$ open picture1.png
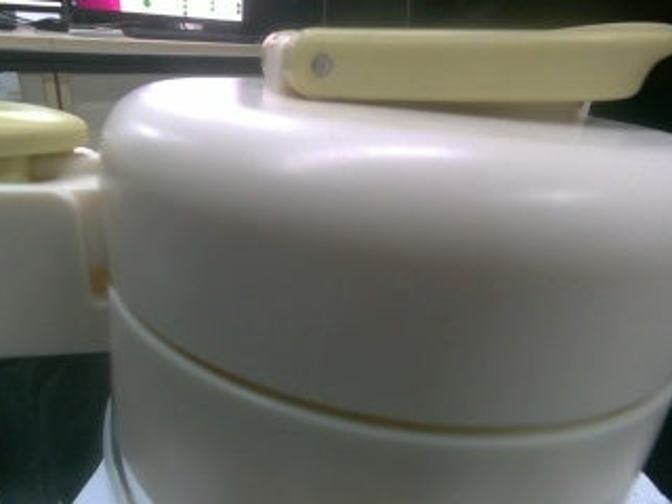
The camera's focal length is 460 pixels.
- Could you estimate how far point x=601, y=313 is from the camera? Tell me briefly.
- About 1.8 inches from the camera.
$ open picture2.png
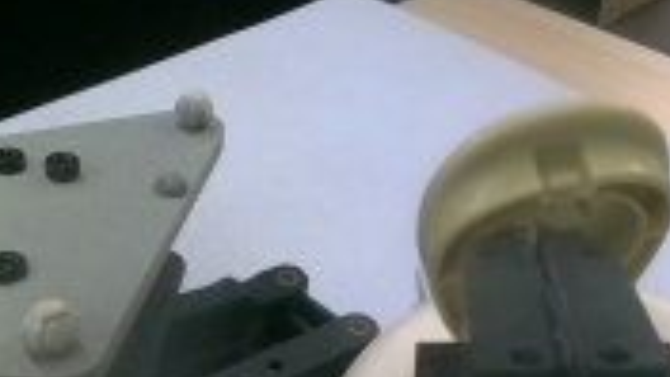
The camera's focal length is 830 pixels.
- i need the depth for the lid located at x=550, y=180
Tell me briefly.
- The depth is 4.0 inches.
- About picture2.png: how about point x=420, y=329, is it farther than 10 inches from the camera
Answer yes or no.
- no
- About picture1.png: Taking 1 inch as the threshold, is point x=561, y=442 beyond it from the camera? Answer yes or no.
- yes
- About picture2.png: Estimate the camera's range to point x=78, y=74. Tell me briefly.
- Maybe 31.4 inches.
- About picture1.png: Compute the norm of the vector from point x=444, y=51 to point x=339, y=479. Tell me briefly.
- That's roughly 2.0 inches.
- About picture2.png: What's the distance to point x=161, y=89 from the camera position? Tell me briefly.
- Depth: 19.2 inches.
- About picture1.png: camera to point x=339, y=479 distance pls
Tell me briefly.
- The depth is 2.0 inches.
